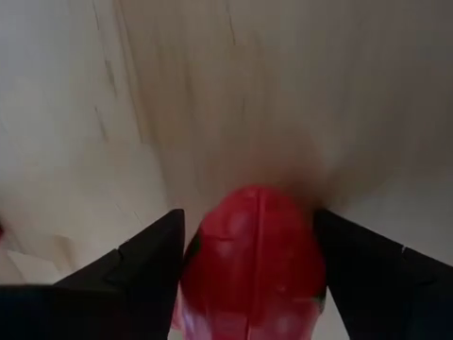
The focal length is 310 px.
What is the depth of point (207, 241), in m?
0.09
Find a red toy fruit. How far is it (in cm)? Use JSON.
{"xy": [252, 282], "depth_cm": 8.2}
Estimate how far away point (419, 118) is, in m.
0.08
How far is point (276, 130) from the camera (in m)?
0.09
